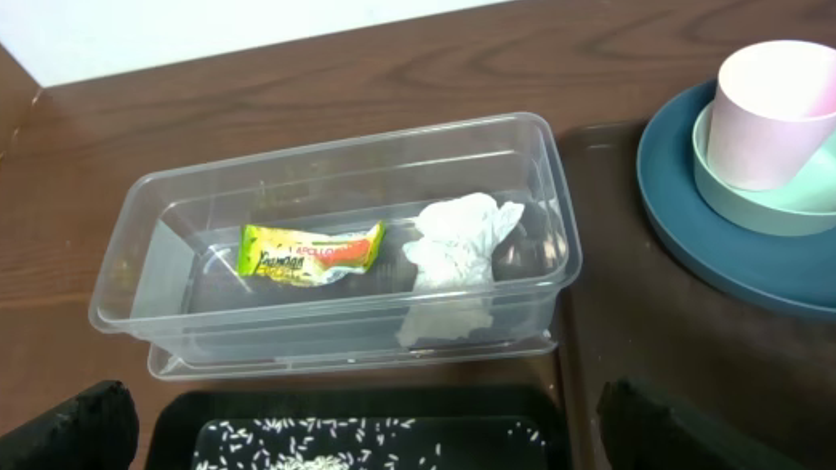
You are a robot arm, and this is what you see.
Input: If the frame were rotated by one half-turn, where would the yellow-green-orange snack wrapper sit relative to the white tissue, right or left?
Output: right
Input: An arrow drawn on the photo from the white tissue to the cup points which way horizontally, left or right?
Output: right
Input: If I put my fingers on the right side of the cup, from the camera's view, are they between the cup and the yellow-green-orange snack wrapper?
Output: no
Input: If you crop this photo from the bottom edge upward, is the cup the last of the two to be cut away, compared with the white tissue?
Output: yes
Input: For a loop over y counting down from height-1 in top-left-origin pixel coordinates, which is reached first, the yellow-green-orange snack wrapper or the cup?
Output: the yellow-green-orange snack wrapper
